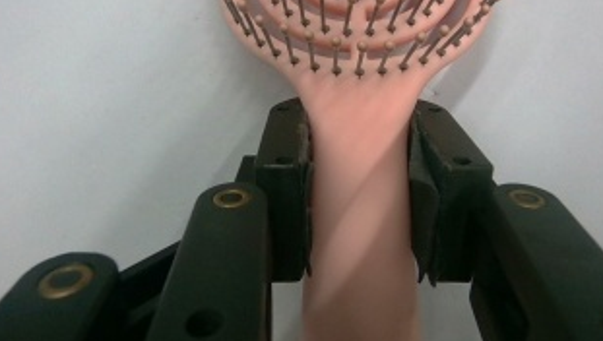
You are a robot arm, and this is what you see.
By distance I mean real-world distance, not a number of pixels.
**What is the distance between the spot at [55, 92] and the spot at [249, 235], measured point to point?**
Approximately 8.5 cm.

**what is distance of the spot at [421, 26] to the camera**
Approximately 8.8 cm.

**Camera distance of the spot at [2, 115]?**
Approximately 11.9 cm.

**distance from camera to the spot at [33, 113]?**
Approximately 11.8 cm.

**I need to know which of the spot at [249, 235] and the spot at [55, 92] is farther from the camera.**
The spot at [55, 92].

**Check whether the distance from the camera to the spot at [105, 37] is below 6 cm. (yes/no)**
No.

